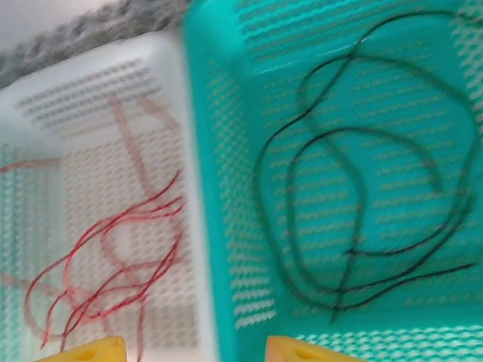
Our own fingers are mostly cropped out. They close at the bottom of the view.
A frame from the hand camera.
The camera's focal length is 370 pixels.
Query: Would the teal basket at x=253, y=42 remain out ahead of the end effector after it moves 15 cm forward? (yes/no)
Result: yes
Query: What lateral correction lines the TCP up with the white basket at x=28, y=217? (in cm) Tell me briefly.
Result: Something like 20.1 cm to the left.
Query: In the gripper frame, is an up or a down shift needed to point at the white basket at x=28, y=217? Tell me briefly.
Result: Go down.
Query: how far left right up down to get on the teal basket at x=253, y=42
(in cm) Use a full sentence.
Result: The move is 6.3 cm to the right and 7.2 cm up.
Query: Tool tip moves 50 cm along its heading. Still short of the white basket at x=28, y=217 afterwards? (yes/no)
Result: no
